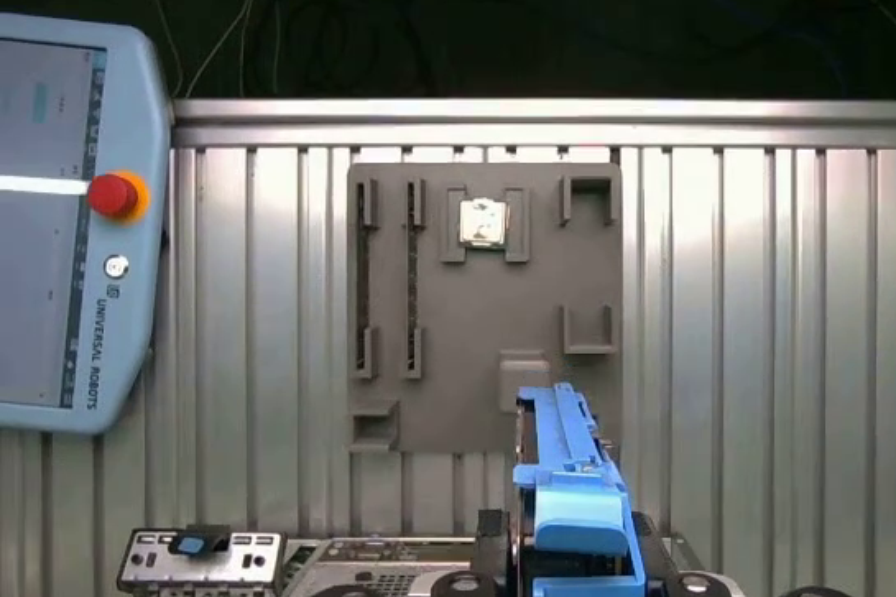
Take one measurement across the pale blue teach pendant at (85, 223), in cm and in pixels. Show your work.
True span ≈ 29.5 cm
Endpoints: (85, 22), (85, 433)
Apparent span = 433 - 22 = 411 px
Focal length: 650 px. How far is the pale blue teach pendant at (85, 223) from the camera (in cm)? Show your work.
Depth = focal length × true span / apparent span = 650 × 29.5 / 411 = 46.7 cm
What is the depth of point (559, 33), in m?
1.337
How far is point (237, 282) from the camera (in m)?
0.498
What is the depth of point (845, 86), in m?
1.350
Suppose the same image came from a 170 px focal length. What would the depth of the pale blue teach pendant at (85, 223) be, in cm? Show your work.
Depth = focal length × true span / apparent span = 170 × 29.5 / 411 = 12.2 cm
